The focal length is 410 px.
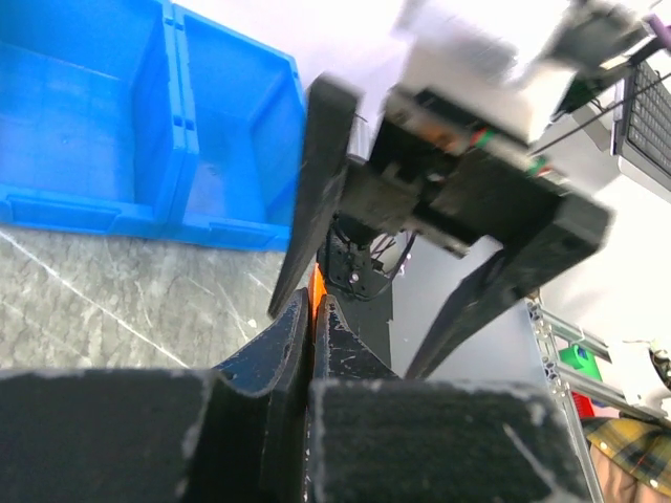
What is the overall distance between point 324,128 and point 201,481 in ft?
0.507

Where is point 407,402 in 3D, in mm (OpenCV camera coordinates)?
(6, 12, 33)

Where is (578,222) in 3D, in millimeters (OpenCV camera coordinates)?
(92, -12, 154)

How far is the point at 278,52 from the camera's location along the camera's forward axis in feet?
1.640

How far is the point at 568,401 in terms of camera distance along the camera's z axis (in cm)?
73.8

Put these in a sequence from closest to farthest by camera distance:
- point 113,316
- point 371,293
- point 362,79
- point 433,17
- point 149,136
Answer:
1. point 433,17
2. point 113,316
3. point 149,136
4. point 371,293
5. point 362,79

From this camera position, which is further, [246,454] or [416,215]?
[416,215]

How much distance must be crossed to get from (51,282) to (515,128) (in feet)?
1.173

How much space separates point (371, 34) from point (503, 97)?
1.893ft

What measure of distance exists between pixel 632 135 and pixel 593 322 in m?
0.913

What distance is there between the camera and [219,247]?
450mm

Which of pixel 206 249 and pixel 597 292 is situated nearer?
pixel 206 249

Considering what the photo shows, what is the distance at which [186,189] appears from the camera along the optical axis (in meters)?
0.356

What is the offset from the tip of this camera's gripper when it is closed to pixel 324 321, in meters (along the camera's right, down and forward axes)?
(0.003, 0.001, -0.037)

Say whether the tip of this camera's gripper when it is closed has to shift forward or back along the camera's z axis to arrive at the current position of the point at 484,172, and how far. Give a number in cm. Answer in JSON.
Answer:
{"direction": "forward", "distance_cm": 2.0}

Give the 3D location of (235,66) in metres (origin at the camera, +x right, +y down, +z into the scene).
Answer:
(-0.119, -0.226, 0.492)

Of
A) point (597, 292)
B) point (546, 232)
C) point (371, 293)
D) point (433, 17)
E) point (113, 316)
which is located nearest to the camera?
point (433, 17)

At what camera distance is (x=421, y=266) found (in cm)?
66.2

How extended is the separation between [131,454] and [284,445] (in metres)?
0.036

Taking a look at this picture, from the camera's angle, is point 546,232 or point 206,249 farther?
point 206,249

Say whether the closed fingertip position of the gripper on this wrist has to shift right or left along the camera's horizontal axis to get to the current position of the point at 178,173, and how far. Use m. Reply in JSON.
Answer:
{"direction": "left", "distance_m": 0.125}

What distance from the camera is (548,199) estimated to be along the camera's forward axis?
0.164 meters

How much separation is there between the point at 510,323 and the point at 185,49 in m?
0.678

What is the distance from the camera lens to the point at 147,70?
0.432 metres

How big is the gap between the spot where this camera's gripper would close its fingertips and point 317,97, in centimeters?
8.2

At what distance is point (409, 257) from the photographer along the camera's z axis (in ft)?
2.128

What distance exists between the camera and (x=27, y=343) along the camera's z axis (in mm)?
305
